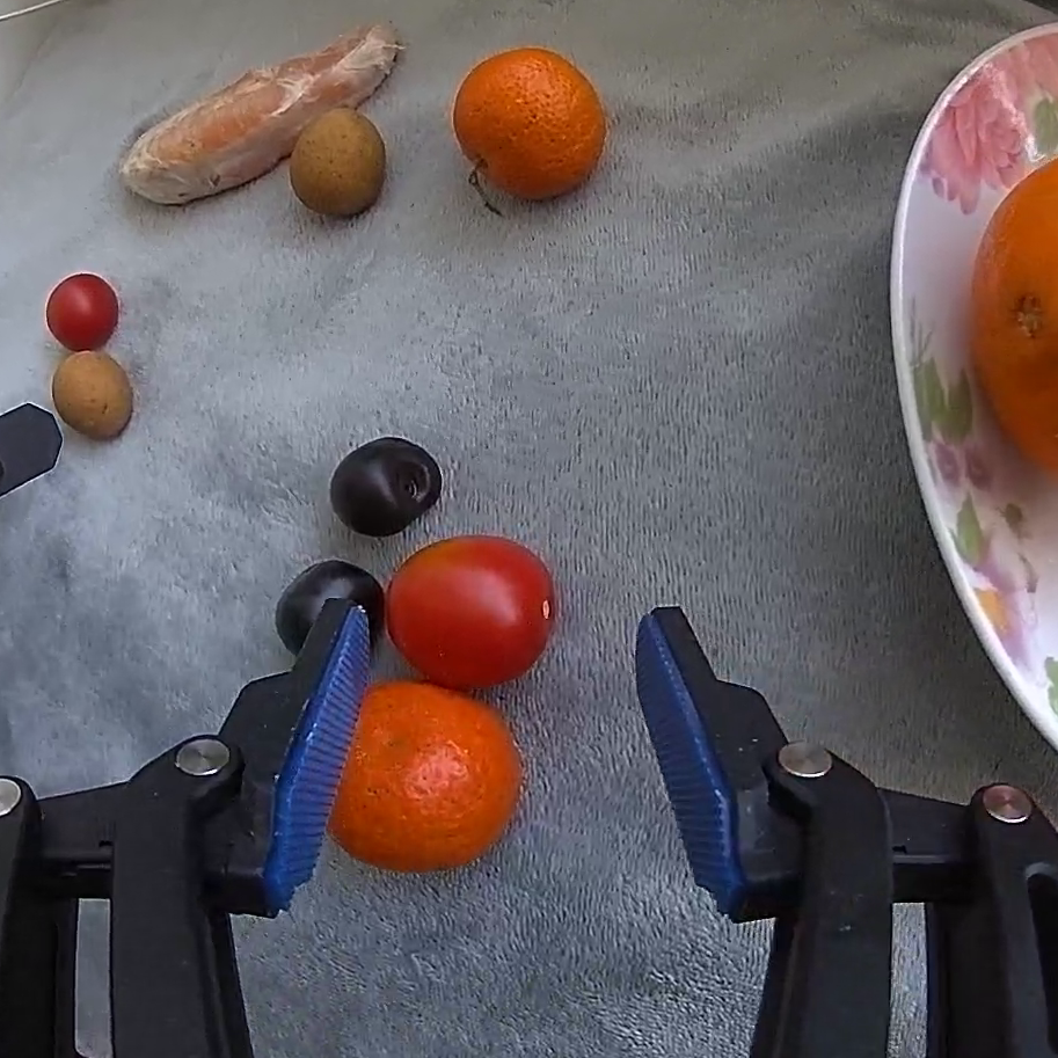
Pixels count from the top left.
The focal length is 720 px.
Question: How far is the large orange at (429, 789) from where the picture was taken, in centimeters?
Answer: 11.6 centimetres

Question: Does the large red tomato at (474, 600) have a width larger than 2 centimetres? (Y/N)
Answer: Y

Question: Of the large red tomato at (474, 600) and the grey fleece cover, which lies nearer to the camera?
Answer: the large red tomato

